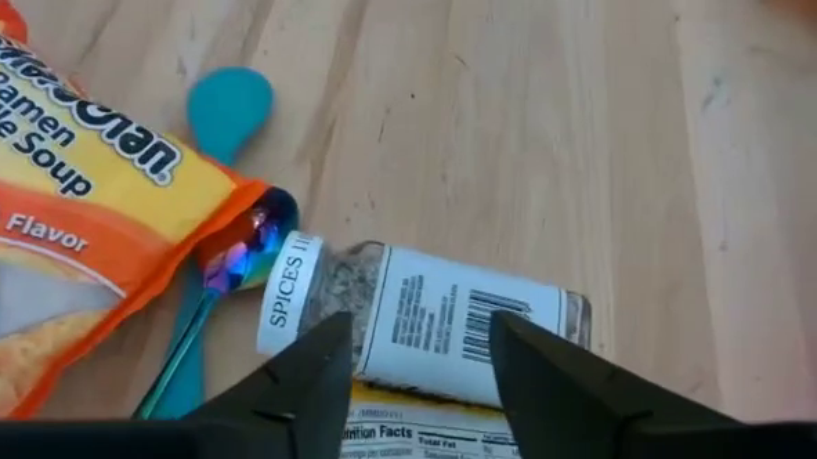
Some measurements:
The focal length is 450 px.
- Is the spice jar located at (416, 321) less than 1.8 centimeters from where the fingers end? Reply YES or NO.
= NO
